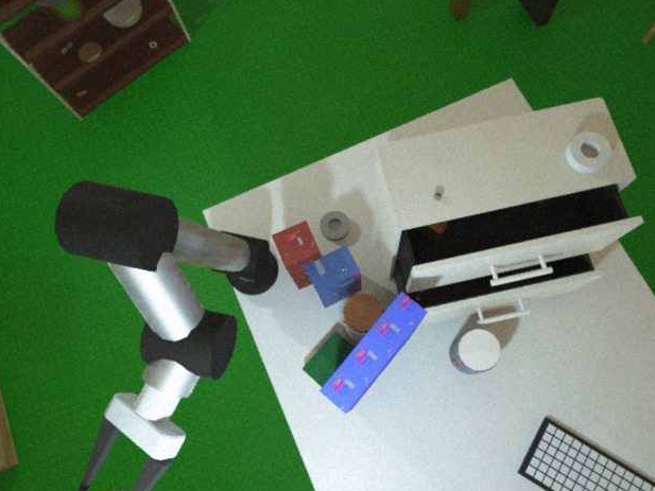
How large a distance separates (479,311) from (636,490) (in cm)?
47.2

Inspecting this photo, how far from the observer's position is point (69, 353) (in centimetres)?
194.0

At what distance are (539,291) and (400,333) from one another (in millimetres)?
363

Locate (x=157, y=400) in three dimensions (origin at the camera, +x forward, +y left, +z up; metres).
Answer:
(0.617, 0.222, -0.204)

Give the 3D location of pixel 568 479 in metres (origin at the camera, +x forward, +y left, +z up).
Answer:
(0.898, -0.488, -0.476)

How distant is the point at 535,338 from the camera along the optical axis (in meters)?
1.008

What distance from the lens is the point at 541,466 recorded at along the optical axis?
91.1 centimetres

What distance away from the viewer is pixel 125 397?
652 millimetres

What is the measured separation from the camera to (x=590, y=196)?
2.847 ft

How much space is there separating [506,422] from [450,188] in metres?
0.535

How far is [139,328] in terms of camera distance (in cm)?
194.9

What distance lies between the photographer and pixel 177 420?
1818mm

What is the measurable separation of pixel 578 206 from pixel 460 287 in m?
0.296

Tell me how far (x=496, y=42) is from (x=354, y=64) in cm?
68.6

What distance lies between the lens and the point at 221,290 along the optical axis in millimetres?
1972

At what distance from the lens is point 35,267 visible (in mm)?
2073

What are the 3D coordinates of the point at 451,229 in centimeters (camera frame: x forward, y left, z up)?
(92.5, -24.8, 3.1)
